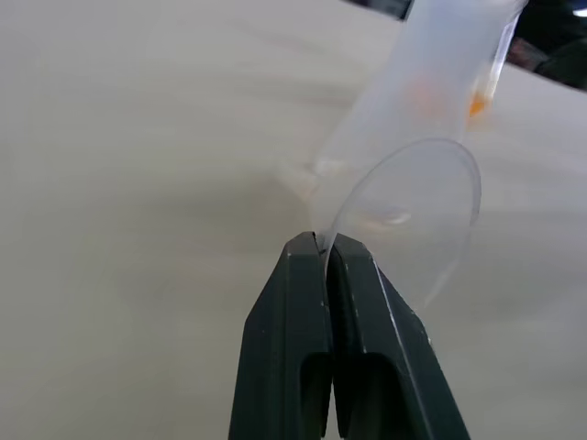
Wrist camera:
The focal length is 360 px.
i need the depth for point (249, 349)
Use millimeters. Number only.
=> 62
depth from camera for point (326, 247)
Use millimeters. Number only.
=> 85
How far does point (393, 298) lie from the point of view of this shot in millimeters? Number only.
=> 70
How far is it from point (447, 391) over to point (249, 349) in millimeters? Number only.
=> 33
Depth-wise, which is further back, point (447, 391) or point (332, 265)?
=> point (332, 265)
How far would I have to move to get from point (393, 298) to point (332, 265) in a straight line in millimeters? Number only.
=> 15
What depth would a depth sensor at the camera report for point (276, 277) in millimeters? Number only.
=> 71
